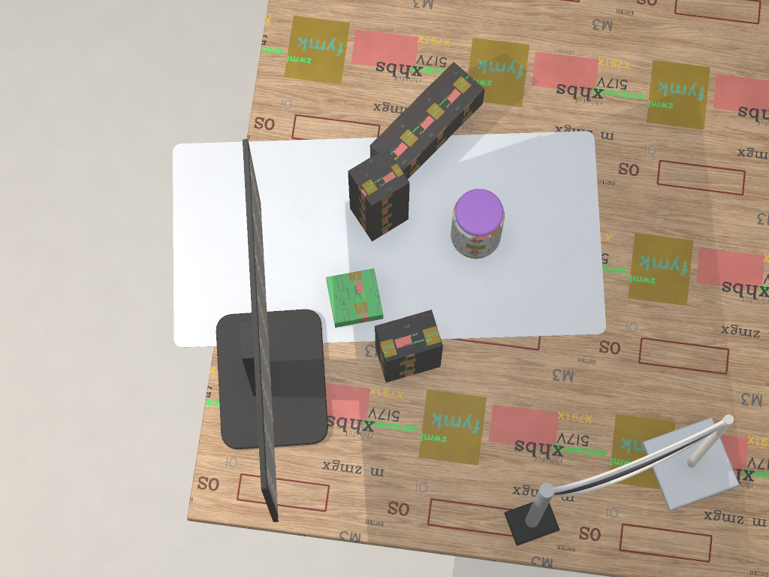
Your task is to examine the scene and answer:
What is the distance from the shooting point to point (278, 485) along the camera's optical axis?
3203mm

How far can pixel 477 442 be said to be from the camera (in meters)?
3.220

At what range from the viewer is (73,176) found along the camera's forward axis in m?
4.026

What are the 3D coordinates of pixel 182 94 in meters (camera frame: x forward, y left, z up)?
(4.071, 0.406, 0.389)

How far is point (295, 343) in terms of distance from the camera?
325.0 centimetres

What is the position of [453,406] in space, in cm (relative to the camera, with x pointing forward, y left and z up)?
(323.5, -11.0, -18.9)

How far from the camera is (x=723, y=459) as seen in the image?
125.91 inches

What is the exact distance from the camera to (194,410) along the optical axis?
390.6 centimetres

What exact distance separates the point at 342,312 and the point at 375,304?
55mm

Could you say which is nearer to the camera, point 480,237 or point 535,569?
point 480,237

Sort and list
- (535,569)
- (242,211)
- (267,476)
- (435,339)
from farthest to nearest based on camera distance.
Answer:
(535,569), (242,211), (435,339), (267,476)

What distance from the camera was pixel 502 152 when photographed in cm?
334.3

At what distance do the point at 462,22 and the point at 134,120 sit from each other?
36.05 inches

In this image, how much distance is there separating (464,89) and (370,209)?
0.977ft

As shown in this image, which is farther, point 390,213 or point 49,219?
point 49,219

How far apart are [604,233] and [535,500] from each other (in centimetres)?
54.8

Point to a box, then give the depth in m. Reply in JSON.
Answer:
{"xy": [430, 119], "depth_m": 3.282}

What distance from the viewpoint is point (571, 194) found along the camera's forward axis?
332.4 cm
